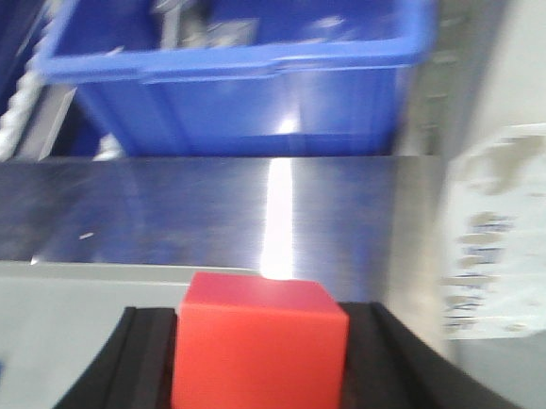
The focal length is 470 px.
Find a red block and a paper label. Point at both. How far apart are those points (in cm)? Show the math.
Red block: pixel (258, 363), depth: about 9.5 cm
Paper label: pixel (497, 245), depth: about 89.7 cm
Offset in the image plane: about 46.7 cm
Depth offset = 89.7 - 9.5 = 80.2 cm
Total distance = sqrt(offset in the image plane^2 + depth offset^2) = sqrt(46.7^2 + 80.2^2) = 92.8 cm
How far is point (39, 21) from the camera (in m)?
0.716
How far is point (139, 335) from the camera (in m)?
0.100
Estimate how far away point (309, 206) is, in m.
0.461
